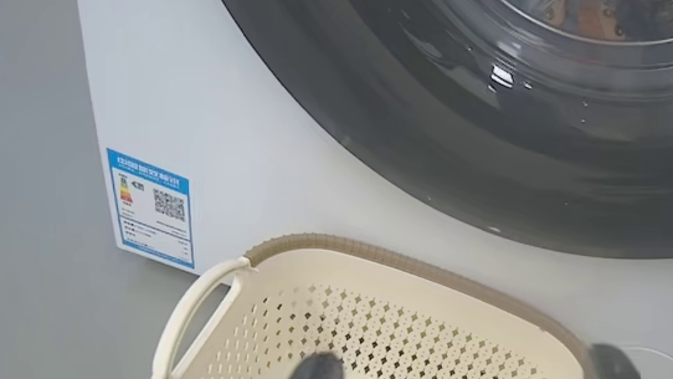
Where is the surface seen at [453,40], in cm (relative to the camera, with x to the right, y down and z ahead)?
(6.8, -8.6, 35.6)

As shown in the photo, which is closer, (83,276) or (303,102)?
(303,102)

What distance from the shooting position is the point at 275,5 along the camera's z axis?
0.349 meters

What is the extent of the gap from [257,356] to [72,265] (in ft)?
0.641

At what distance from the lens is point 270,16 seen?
0.354 m

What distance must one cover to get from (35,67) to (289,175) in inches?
16.77

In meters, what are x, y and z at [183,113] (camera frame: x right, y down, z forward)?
(-0.100, -0.049, 0.455)

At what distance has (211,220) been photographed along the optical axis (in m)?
0.514

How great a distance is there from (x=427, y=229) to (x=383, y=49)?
148 millimetres

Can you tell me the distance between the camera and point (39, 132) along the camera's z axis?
69.0cm

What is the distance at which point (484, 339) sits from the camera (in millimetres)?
470

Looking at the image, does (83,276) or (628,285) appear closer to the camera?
(628,285)

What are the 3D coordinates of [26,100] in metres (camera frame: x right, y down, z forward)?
(-0.311, -0.088, 0.718)

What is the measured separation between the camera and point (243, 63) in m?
0.412

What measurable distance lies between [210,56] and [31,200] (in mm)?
301

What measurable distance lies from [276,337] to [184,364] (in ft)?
0.385

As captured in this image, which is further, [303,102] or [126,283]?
[126,283]

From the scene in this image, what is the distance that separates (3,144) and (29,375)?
0.858 ft

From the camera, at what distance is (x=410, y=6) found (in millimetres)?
352

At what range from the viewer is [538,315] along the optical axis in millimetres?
441

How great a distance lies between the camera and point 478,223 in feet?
1.251
